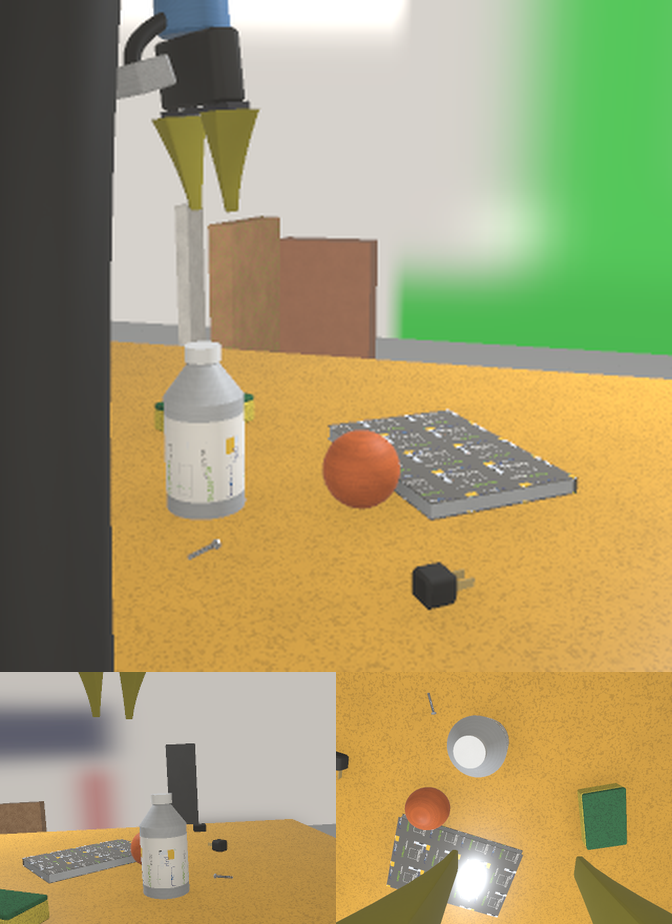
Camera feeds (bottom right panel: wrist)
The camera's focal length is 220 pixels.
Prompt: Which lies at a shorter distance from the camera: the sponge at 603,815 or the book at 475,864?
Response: The sponge.

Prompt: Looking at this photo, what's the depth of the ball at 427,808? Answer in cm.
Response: 30.4 cm.

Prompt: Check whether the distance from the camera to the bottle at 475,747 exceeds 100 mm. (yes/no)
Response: Yes.

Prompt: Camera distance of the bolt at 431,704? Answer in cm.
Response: 31.4 cm.

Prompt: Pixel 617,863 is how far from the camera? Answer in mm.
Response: 392 mm.

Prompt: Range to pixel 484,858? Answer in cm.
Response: 38.2 cm.

